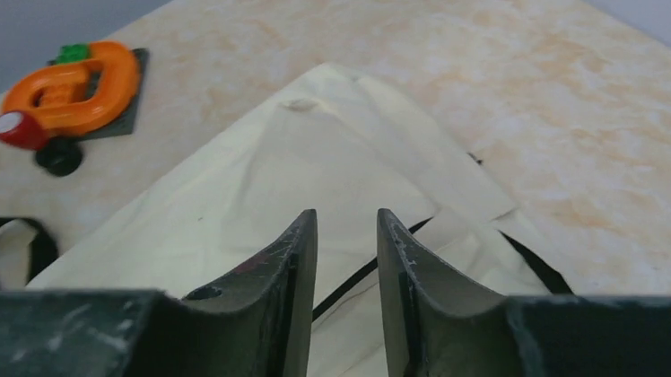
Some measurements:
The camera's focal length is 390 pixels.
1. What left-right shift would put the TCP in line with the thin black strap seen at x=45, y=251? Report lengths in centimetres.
left: 30.0
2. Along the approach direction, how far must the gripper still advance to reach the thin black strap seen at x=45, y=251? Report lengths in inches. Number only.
3.8
